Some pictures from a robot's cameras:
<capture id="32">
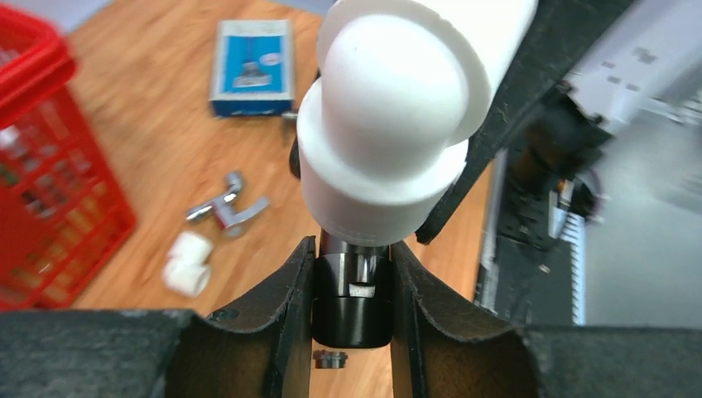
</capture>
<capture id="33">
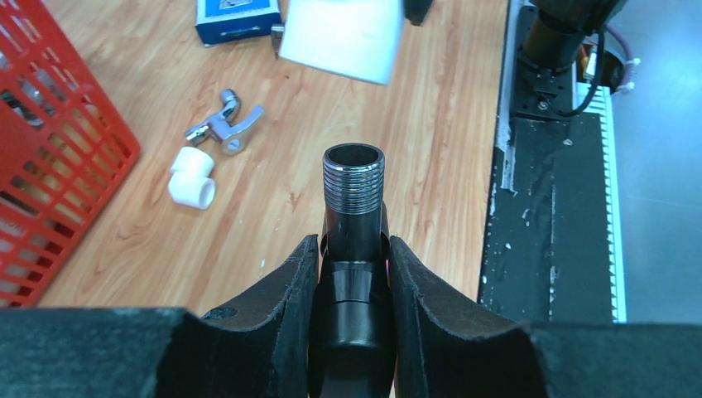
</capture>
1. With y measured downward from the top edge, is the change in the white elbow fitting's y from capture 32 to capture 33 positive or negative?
negative
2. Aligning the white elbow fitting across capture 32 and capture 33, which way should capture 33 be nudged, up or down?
down
